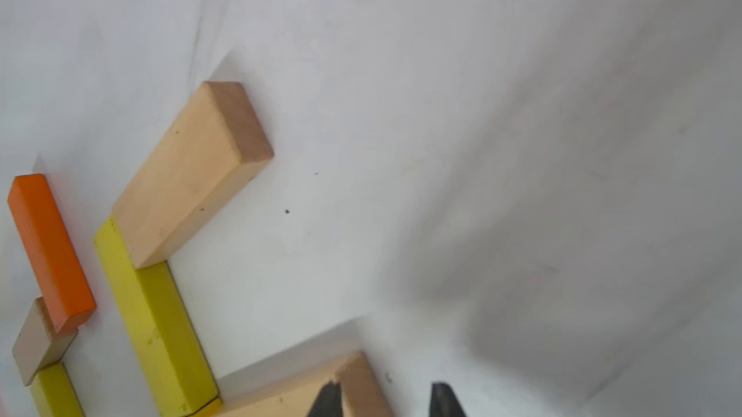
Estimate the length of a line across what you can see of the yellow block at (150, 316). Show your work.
Real span ≈ 2.8 cm
Endpoints: (126, 326), (182, 303)
Apparent span = √((182 − 126)² + (326 − 303)²) = 61 px
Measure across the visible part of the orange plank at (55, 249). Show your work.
Real span ≈ 2.7 cm
Endpoints: (29, 259), (71, 244)
Apparent span = √((71 − 29)² + (259 − 244)²) = 45 px
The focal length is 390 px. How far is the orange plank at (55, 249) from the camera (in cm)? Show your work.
Depth = focal length × real span / apparent span = 390 × 2.7 / 45 = 23.4 cm
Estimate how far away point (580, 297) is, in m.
0.08
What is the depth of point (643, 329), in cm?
7.9
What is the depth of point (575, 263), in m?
0.08
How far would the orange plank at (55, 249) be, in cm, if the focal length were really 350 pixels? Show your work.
Depth = focal length × real span / apparent span = 350 × 2.7 / 45 = 21.0 cm
